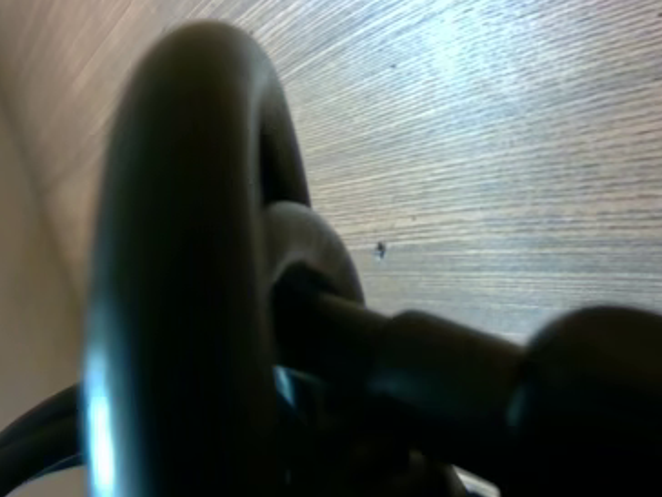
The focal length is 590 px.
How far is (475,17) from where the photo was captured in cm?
23.2

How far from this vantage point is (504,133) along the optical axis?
0.788 feet

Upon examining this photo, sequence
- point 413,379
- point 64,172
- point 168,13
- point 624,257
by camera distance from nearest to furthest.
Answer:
point 413,379 < point 624,257 < point 168,13 < point 64,172

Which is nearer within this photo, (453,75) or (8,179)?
(453,75)

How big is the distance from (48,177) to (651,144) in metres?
0.782

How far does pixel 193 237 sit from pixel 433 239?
25.1 cm

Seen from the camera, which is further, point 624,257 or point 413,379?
point 624,257

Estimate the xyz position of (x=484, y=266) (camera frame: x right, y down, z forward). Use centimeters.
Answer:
(7.3, 0.8, 27.4)

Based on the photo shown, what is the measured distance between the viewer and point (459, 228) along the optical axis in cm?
27.8

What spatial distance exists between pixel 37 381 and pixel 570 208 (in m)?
0.852

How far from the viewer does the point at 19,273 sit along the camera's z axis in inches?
34.08

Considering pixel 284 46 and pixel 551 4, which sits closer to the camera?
pixel 551 4

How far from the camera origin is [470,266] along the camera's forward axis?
0.280 m

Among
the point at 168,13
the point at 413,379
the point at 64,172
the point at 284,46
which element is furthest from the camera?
the point at 64,172

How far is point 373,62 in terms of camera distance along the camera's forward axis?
0.282 m

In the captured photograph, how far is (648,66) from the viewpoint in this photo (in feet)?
0.619

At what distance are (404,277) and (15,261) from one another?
73.3 centimetres

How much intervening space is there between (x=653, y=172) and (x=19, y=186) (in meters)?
0.878

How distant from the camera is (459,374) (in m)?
0.062

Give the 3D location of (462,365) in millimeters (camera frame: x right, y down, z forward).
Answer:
(14, 12, 62)

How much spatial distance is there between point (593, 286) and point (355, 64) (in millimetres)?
154

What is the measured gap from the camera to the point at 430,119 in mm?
267

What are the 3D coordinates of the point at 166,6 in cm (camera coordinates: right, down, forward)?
(-11.5, -17.1, 41.4)
